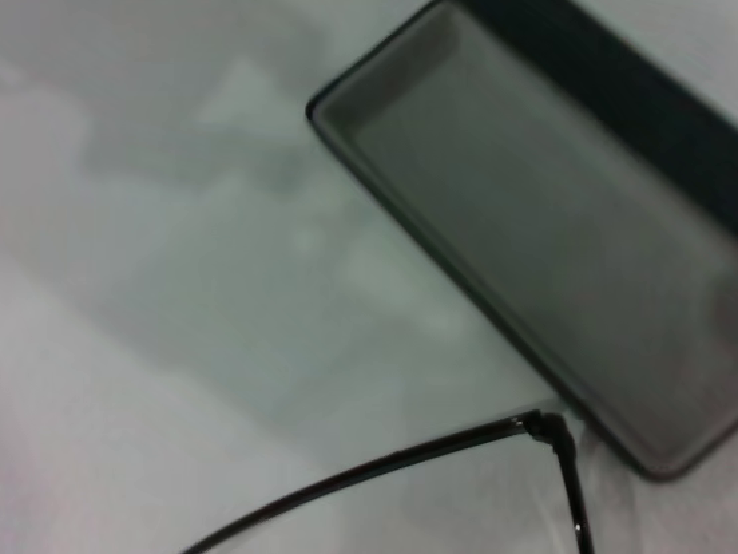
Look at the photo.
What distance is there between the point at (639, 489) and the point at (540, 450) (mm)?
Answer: approximately 28mm
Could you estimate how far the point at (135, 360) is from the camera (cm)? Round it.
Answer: approximately 27cm
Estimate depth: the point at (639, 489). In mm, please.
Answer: approximately 224mm
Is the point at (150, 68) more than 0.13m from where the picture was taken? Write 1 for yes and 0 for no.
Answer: 1
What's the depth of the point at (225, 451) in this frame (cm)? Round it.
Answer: approximately 25cm
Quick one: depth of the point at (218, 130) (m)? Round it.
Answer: approximately 0.29m
